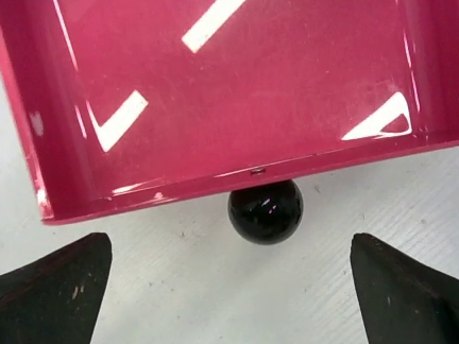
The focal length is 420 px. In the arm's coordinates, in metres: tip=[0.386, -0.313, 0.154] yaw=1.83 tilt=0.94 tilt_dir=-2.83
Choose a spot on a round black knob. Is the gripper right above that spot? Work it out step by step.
Round black knob: at (265, 211)
Going straight down, the gripper lands at: (254, 229)
Error right in the image ~ 0.012 m
Error up in the image ~ 0.011 m
Image right, in the arm's axes = (cos(yaw), sin(yaw)) = (cos(1.83), sin(1.83)) = (-0.256, 0.967)
Image up, in the arm's axes = (-sin(yaw), cos(yaw)) = (-0.967, -0.256)
Move = error right * image right + error up * image up = 0.012 * (-0.256, 0.967) + 0.011 * (-0.967, -0.256) = (-0.014, 0.009) m
Goal = tip + move = (0.386, -0.313) + (-0.014, 0.009) = (0.372, -0.304) m
Distance to move = sqrt((-0.014)**2 + 0.009**2) = 0.017 m
Lined up (within 0.02 m)? 0.017 < 0.02, so yes
